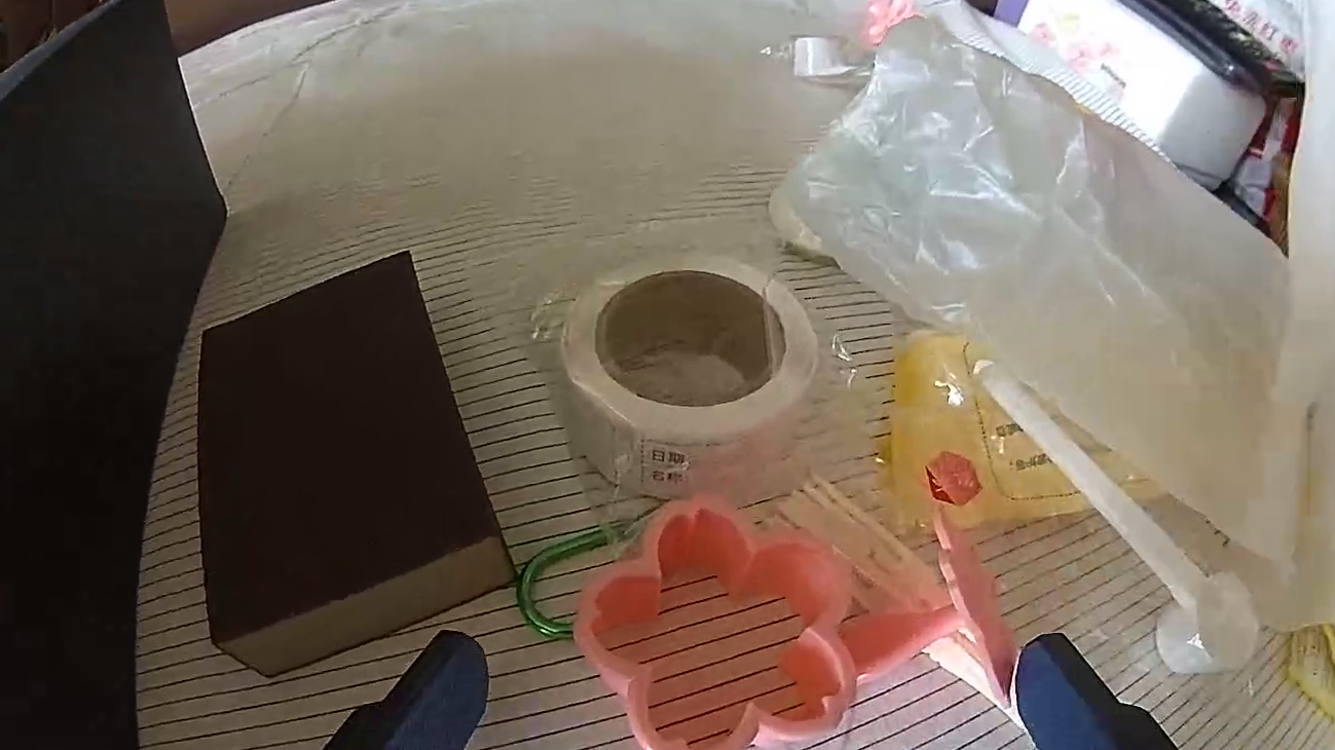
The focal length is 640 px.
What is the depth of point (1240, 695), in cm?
14.4
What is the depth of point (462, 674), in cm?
9.2
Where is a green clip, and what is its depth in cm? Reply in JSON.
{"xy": [551, 586], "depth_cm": 13.7}
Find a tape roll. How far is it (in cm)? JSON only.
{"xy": [689, 376], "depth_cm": 15.4}
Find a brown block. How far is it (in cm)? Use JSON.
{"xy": [332, 461], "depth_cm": 11.9}
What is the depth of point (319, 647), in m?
0.11
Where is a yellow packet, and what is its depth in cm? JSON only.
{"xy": [970, 429], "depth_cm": 16.9}
